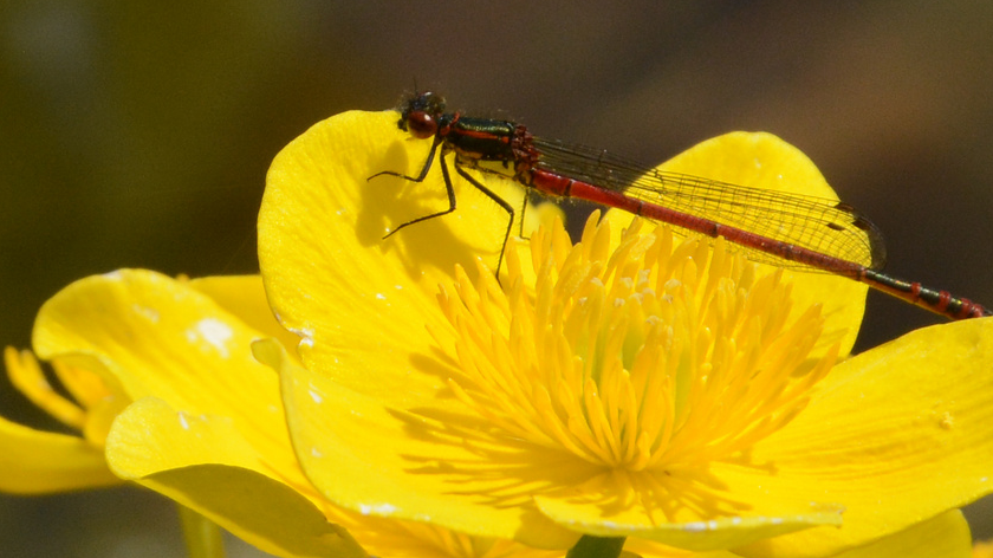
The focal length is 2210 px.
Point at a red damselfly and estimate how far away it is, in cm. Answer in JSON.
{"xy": [661, 200], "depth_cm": 12.8}
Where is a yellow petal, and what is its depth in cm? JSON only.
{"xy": [930, 428], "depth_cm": 11.0}
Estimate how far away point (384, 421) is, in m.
0.111
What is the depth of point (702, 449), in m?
0.112
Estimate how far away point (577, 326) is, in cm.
11.1
